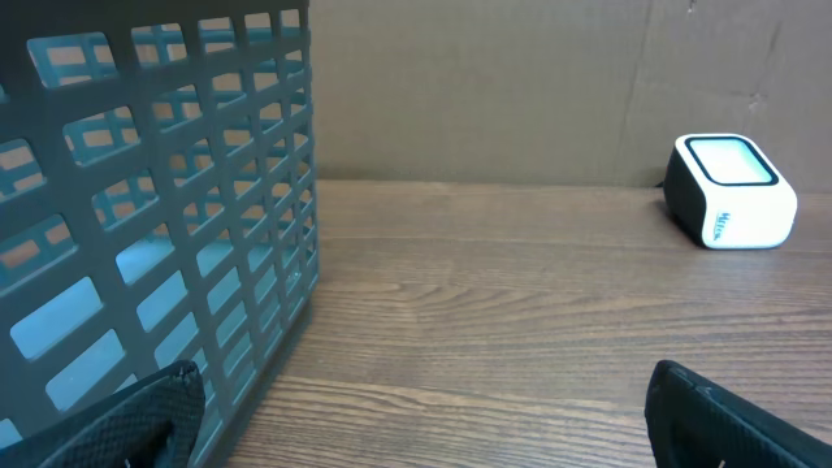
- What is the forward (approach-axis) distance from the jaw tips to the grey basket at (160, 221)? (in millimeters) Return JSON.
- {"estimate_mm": 77}
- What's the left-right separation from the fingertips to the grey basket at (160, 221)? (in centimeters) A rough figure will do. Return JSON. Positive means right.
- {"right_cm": -10}
